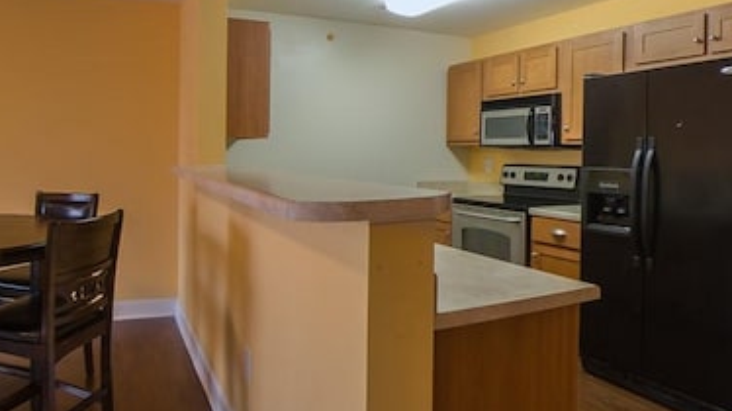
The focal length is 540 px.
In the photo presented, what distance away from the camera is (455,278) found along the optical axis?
5.26 feet

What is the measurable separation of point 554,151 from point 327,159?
176 centimetres

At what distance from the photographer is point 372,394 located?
3.93 feet

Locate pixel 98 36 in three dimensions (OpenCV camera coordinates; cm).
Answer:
(-191, -121, 348)

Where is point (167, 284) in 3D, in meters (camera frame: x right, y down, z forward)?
(-1.49, 0.59, 3.88)

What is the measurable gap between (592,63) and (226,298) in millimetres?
2887

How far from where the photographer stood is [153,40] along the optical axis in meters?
3.65

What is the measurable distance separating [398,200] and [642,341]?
7.97ft

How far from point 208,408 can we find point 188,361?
59 centimetres

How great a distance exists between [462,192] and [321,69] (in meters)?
1.66

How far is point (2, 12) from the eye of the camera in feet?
10.5

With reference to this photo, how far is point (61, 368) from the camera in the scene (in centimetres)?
281

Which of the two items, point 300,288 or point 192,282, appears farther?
point 192,282

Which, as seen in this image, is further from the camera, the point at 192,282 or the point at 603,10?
the point at 603,10

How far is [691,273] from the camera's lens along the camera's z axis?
2867mm

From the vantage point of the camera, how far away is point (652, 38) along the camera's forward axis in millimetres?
3504

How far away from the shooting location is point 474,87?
15.6 feet

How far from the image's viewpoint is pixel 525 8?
4.19m

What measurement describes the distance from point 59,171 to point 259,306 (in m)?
2.44

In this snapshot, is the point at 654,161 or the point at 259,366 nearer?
the point at 259,366

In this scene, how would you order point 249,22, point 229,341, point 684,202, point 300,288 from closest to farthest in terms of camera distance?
point 300,288 → point 229,341 → point 684,202 → point 249,22

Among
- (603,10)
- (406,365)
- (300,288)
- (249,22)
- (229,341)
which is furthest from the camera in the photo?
(603,10)

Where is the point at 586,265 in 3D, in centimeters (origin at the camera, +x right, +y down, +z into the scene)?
(118, 32, 334)
